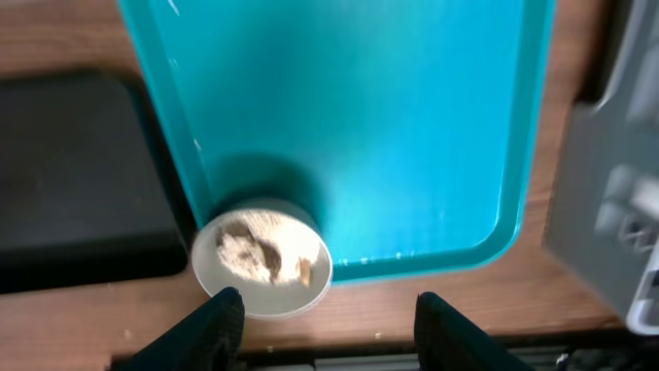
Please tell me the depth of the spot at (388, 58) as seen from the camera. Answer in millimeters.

It's 258 millimeters away.

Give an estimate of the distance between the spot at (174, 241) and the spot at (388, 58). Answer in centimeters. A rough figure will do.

The distance is about 26 centimeters.

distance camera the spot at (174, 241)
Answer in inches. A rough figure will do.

Depth: 13 inches.

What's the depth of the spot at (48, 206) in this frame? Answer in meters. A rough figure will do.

Maybe 0.31 meters.

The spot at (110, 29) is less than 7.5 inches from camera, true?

no

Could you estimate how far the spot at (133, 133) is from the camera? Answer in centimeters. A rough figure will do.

28 centimeters or so.

